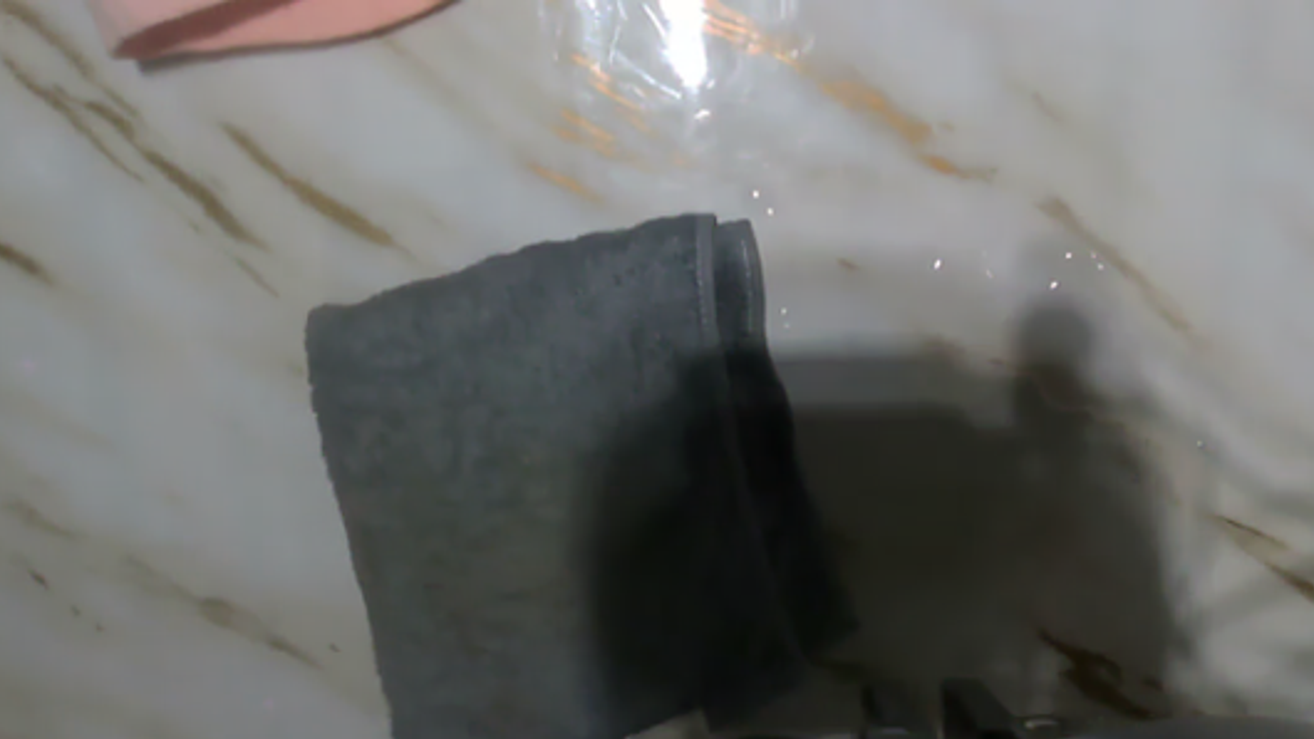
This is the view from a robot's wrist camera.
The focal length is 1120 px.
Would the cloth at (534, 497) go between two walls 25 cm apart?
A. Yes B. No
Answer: A. Yes
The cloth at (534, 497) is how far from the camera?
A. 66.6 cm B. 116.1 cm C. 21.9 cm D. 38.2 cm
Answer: D. 38.2 cm
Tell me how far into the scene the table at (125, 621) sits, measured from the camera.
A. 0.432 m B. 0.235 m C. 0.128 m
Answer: A. 0.432 m
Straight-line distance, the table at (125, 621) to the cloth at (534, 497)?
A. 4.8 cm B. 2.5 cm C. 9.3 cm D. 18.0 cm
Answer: D. 18.0 cm
